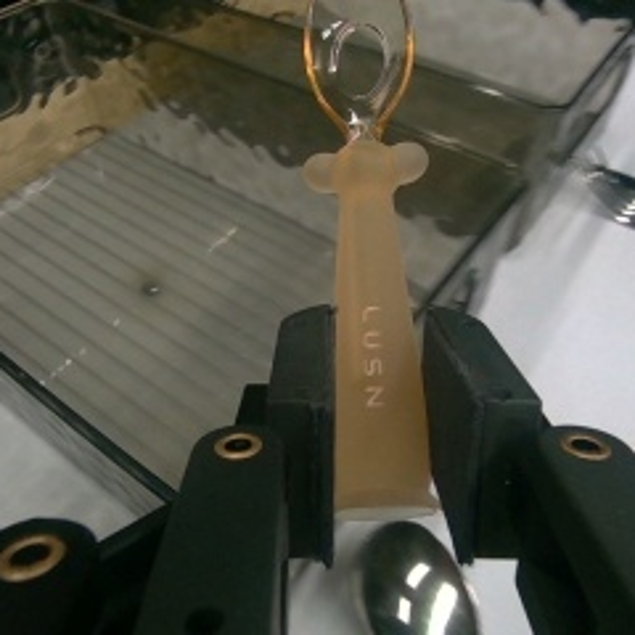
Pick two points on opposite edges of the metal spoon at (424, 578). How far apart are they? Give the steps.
Real size ≈ 3.2 cm
Endpoints: (358, 578), (461, 578)
Size in the image = 461 - 358 = 103 px
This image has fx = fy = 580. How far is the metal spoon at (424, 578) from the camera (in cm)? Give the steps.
Distance = focal length · real size / size in the image = 580 · 3.2 / 103 = 18.0 cm
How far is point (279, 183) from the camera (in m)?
0.281
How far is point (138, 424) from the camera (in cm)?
21.8
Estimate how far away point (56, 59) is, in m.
0.302
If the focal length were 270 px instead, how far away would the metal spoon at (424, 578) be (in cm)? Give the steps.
Distance = focal length · real size / size in the image = 270 · 3.2 / 103 = 8.4 cm
